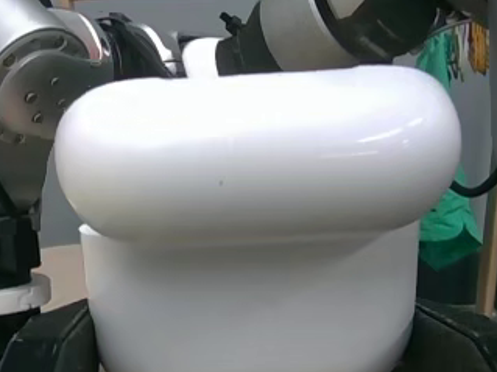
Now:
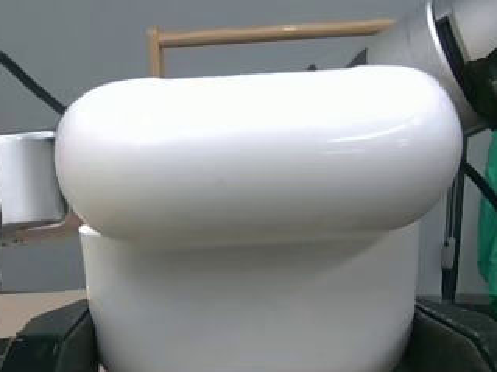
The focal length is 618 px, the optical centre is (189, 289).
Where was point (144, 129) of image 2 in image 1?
moved
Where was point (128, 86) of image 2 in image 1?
on the gripper
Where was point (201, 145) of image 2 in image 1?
moved
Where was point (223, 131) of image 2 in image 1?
moved
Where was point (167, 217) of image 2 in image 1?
moved
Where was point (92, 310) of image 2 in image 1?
on the gripper
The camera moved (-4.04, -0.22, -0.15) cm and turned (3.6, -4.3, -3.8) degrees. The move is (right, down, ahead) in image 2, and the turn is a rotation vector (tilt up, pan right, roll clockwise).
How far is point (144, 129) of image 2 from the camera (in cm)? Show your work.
Same point in image 1: it moved, so can't triangulate
Estimated depth: about 7.2 cm
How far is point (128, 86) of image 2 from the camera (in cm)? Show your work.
Same point in image 1: it moves with the camera, so can't triangulate
Estimated depth: about 7.6 cm
